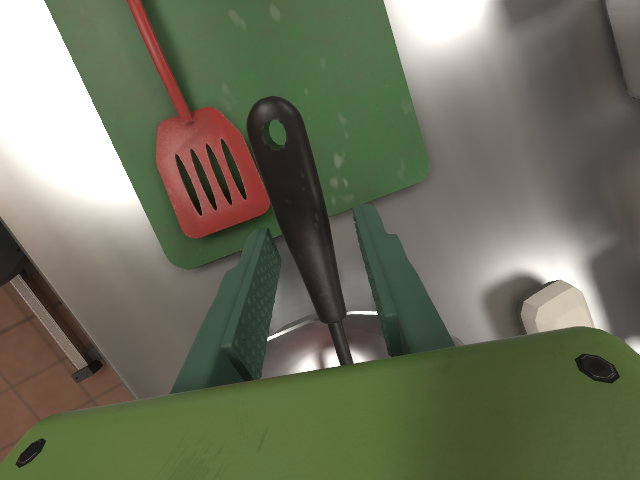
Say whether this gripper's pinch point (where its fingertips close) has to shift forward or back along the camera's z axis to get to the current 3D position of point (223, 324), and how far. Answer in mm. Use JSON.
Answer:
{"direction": "back", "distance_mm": 66}

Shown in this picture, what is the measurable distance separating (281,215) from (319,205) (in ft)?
0.060

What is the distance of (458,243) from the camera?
0.283 m

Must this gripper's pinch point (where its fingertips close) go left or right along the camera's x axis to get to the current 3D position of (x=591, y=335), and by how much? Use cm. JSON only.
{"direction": "right", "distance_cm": 4.5}

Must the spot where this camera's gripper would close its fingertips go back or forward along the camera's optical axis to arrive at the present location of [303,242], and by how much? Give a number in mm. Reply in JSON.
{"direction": "back", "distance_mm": 18}

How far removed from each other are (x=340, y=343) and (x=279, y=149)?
12.3cm

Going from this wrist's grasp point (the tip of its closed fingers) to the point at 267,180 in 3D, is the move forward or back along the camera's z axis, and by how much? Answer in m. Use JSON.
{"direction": "back", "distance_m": 0.032}

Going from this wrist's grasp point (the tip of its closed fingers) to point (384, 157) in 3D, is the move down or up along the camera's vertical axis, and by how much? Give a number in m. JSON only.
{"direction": "up", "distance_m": 0.070}

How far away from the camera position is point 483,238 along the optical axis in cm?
28.7

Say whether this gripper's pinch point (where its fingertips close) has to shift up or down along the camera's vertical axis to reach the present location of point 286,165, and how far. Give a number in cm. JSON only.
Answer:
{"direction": "up", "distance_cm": 2.3}

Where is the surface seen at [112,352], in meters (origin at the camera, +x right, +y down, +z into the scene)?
(-0.191, 0.103, 0.241)

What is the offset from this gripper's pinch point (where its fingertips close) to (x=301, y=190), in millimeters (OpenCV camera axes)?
(-5, -13, -31)

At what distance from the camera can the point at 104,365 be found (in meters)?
1.076

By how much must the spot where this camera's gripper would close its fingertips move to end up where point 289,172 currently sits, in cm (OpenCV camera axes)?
(-1.0, -2.0, -3.5)

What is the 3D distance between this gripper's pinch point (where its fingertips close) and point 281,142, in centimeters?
12.1

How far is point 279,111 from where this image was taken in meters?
0.101

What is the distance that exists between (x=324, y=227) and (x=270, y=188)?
0.031m

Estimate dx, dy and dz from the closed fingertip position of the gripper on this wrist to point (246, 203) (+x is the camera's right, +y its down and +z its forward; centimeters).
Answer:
(-6.0, -2.3, 7.8)

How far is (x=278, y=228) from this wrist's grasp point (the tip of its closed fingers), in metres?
0.101

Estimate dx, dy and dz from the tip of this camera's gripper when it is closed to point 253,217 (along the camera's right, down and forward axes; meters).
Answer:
(-0.054, -0.011, 0.080)
